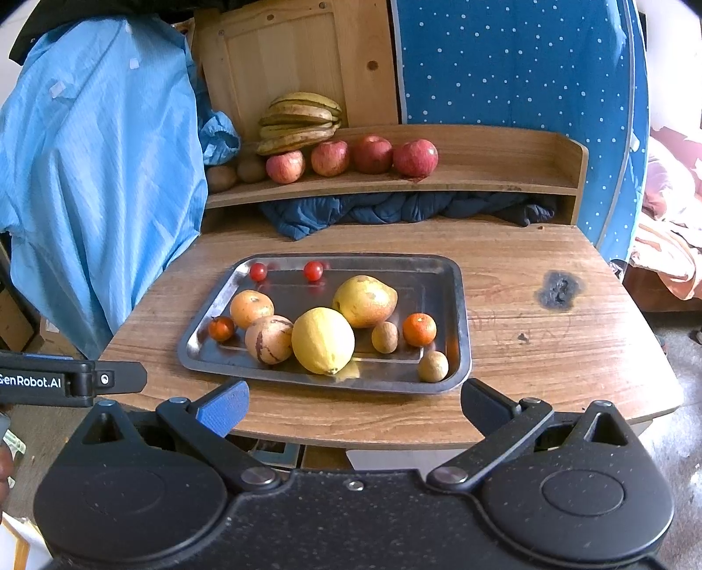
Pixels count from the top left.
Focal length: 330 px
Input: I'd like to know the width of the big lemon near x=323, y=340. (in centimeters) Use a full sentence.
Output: To grasp the big lemon near x=323, y=340, the gripper must open about 5.5 centimeters.
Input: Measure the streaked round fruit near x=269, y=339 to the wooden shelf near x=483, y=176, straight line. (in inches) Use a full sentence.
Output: The real-world distance between the streaked round fruit near x=269, y=339 and the wooden shelf near x=483, y=176 is approximately 15.9 inches.
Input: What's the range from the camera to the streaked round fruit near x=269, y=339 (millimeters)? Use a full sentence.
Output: The range from the camera to the streaked round fruit near x=269, y=339 is 293 millimeters.
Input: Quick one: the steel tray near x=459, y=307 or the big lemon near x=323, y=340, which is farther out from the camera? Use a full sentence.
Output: When the big lemon near x=323, y=340 and the steel tray near x=459, y=307 are compared by camera distance, the farther is the steel tray.
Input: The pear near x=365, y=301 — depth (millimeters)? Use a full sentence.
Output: Measured from the camera, the pear near x=365, y=301 is 308 millimeters away.
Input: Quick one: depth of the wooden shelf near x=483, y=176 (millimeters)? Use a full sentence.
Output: The camera is separated from the wooden shelf near x=483, y=176 by 466 millimeters.
